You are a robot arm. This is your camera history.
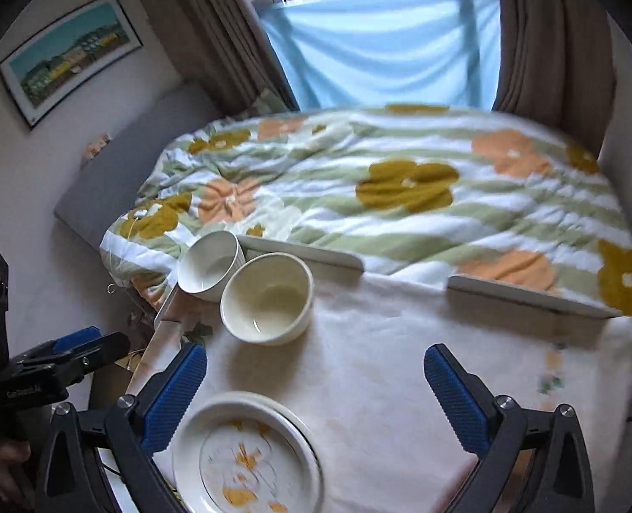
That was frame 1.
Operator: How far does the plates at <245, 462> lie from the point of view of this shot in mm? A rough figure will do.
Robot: 201
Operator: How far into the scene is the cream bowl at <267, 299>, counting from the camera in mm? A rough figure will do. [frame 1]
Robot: 323
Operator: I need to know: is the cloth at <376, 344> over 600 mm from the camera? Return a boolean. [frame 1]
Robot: false
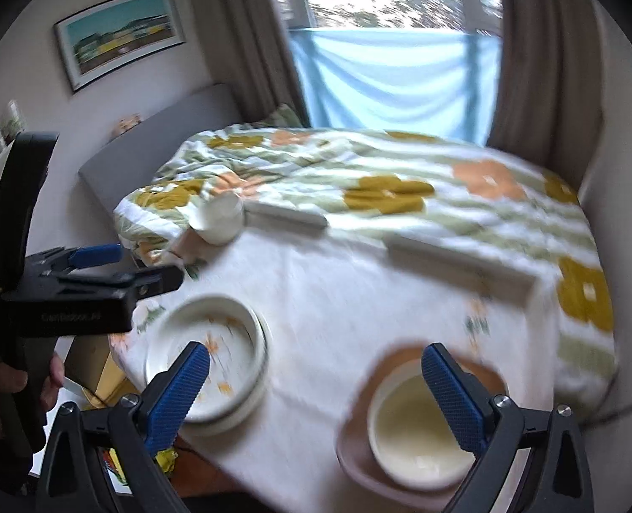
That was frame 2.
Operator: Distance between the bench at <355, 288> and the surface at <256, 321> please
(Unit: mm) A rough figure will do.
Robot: 138
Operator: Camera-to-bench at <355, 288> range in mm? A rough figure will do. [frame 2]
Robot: 346
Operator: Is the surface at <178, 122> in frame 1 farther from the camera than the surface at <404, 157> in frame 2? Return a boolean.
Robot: true
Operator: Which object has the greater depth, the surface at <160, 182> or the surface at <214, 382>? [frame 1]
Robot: surface at <160, 182>
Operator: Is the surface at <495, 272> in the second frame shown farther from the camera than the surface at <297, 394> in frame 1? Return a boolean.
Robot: true
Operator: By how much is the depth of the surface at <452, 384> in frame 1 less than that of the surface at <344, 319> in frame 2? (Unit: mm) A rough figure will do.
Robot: 239
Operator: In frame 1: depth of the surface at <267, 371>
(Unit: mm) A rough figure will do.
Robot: 278
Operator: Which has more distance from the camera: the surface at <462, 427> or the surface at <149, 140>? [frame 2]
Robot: surface at <149, 140>
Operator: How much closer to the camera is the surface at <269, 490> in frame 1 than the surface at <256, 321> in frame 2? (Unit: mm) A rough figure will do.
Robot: 120
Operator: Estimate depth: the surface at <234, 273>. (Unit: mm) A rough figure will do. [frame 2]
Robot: 415
